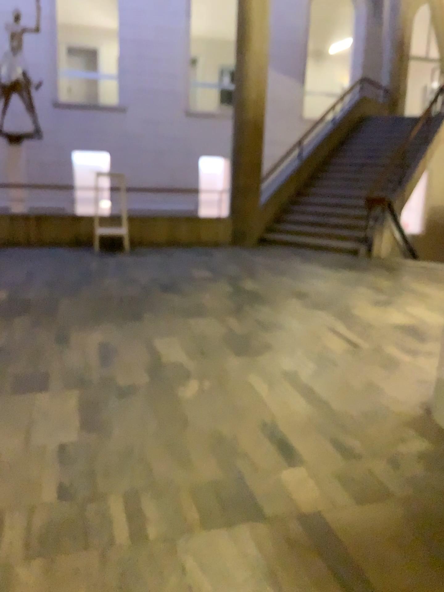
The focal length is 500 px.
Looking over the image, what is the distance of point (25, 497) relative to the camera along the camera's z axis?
210 centimetres

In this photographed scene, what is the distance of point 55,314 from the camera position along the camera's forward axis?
455 centimetres

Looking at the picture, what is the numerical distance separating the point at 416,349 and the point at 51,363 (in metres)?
2.79

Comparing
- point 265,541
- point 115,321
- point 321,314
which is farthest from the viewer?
point 321,314

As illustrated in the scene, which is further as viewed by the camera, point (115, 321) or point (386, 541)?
point (115, 321)

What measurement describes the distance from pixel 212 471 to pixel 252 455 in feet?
0.78

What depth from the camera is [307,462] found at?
2.42m

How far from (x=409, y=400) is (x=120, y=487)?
1876 mm

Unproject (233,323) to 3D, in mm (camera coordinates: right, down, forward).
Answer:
(112, 307, 4508)

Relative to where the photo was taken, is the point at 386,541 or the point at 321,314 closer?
the point at 386,541

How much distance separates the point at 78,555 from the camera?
1808mm

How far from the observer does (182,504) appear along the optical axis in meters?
2.09

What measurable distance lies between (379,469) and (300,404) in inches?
27.7

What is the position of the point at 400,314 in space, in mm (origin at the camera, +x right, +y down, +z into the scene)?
(1737, 243, 4879)

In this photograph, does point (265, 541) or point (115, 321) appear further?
point (115, 321)

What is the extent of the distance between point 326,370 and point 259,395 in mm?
671

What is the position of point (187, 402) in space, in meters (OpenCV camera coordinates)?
(-0.20, 0.67, 2.98)

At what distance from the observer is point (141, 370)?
3.42m

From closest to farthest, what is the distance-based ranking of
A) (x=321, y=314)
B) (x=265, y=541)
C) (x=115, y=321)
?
1. (x=265, y=541)
2. (x=115, y=321)
3. (x=321, y=314)

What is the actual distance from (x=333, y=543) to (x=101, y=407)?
151 cm

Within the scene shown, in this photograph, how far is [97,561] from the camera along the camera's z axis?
5.84 ft

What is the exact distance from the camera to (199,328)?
4336mm

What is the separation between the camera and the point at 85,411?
9.25 ft
